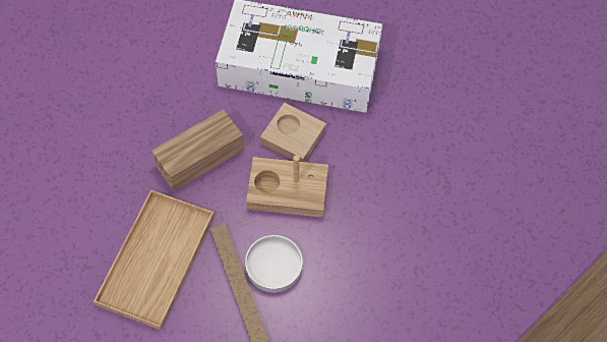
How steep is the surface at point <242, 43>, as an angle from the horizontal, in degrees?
approx. 0°
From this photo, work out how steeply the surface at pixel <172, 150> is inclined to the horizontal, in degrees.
approx. 0°
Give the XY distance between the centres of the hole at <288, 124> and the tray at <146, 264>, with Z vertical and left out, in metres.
approx. 0.234 m
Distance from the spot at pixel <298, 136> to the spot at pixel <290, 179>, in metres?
approx. 0.062 m
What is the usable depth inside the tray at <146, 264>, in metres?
approx. 0.010 m
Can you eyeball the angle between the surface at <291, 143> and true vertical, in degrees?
approx. 90°
